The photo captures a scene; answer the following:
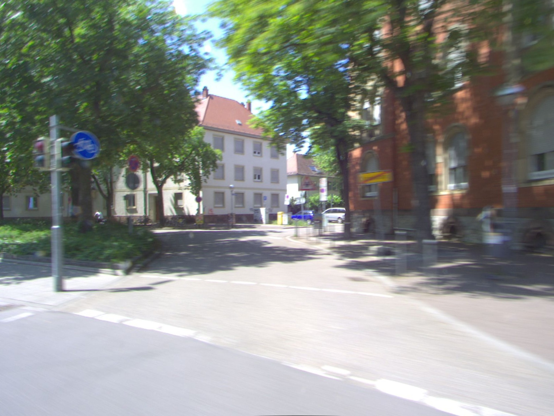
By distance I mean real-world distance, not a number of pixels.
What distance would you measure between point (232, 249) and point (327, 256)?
171 inches

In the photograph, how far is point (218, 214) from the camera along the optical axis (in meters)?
38.4

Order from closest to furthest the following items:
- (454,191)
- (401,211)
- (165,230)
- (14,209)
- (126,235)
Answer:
1. (126,235)
2. (454,191)
3. (401,211)
4. (165,230)
5. (14,209)

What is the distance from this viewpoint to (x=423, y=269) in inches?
321

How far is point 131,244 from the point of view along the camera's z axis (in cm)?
1114

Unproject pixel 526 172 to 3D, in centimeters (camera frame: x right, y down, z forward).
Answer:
(773, -107, 1015)

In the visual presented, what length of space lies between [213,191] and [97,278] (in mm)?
29807

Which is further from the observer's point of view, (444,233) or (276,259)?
(444,233)

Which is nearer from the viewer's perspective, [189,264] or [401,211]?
[189,264]

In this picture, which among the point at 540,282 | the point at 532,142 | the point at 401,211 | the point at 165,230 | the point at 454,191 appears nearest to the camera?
the point at 540,282

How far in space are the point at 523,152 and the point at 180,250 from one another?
12.7m

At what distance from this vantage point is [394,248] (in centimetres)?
1205

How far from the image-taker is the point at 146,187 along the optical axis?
40.8 m

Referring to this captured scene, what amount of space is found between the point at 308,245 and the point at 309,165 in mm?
43432

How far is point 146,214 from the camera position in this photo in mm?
40892

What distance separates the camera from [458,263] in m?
8.49

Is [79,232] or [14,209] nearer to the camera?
[79,232]

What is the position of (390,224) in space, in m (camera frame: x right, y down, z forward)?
(6.16, 0.86, 18.10)

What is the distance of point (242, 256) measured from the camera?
11621 mm

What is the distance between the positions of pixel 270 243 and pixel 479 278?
10.7 m

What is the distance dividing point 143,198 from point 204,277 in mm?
35678

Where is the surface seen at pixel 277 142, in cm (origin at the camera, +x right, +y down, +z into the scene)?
(5, -367, 1991)

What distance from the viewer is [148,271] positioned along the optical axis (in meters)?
9.42
